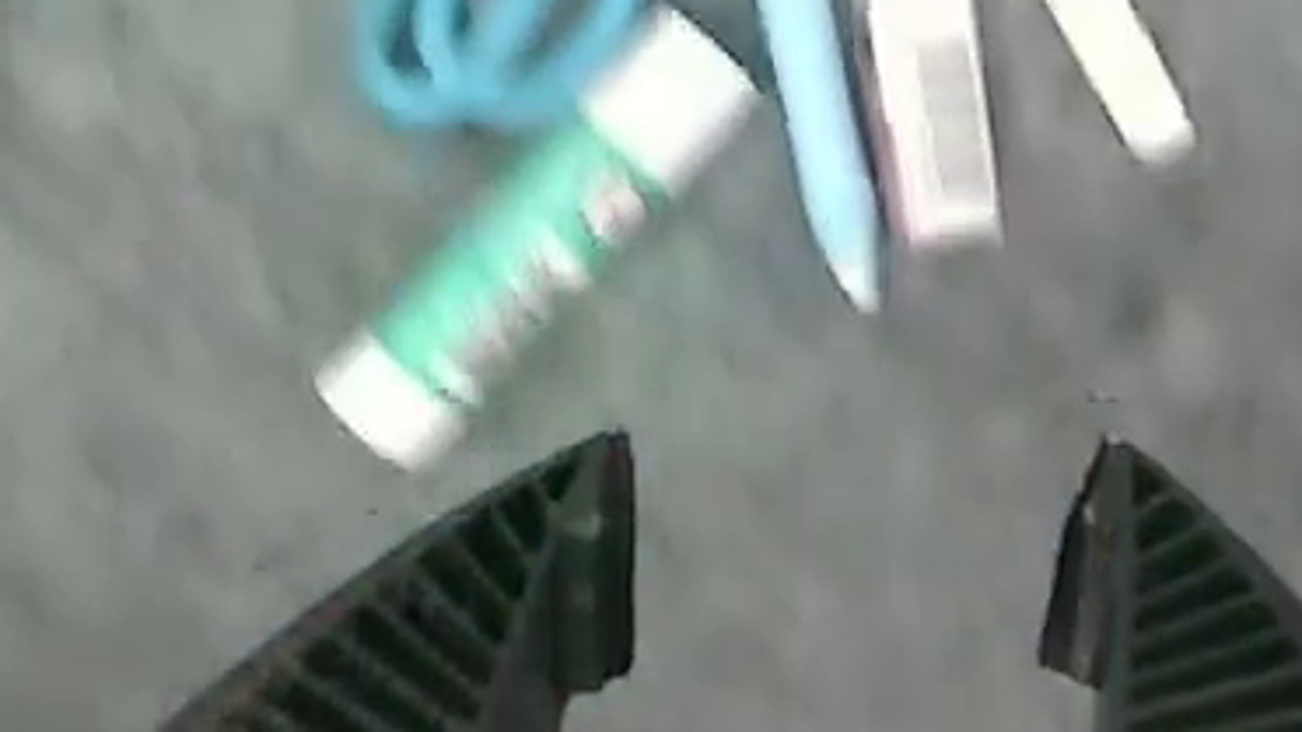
Give me the width of the glue stick near 407,383, please.

1.9 centimetres

Tell me the distance between the camera and the glue stick near 407,383.
A. 16.3 centimetres
B. 51.5 centimetres
C. 23.9 centimetres
D. 35.1 centimetres

C. 23.9 centimetres

Report the longest visible dimension of the glue stick near 407,383.
A. 8.1 centimetres
B. 2.3 centimetres
C. 4.3 centimetres
D. 15.1 centimetres

A. 8.1 centimetres

